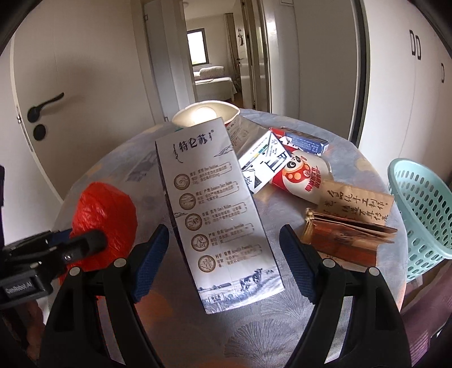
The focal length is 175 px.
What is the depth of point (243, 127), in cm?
20.7
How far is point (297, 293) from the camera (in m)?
0.112
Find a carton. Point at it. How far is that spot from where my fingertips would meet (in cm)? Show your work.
Where the fingertips would meet: at (227, 232), depth ≈ 12.9 cm
Carton: at (217, 209), depth ≈ 10.6 cm
Ahead = object depth - fingertip depth = 10.6 - 12.9 = -2.3 cm
Right of the fingertips ≈ -0.6 cm
Down from the fingertips ≈ -2.1 cm
Distance = √(ahead² + right² + down²) = √((-2.3)² + (-0.6)² + (-2.1)²) = 3.2 cm
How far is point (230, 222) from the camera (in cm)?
10.4
